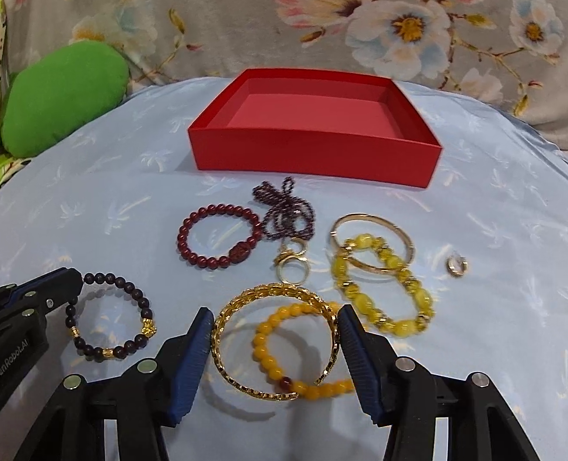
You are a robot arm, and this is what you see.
<question>Can you measure the red open box at (310, 145) to the spot at (275, 420) in mm? Just the number.</question>
<answer>207</answer>
<question>The red open box at (310, 145) is how far from the camera in mm? Just the number.</question>
<answer>228</answer>
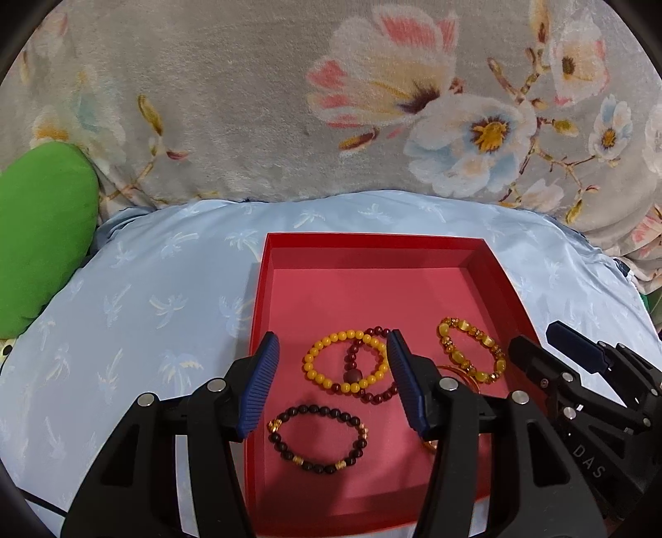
<question>Can you measure the grey floral blanket at (248, 104) to the shallow red tray at (373, 241) in mm? Just the number.</question>
<answer>223</answer>
<question>The spot at (538, 160) is how far from the camera in mm? Just the number.</question>
<answer>300</answer>
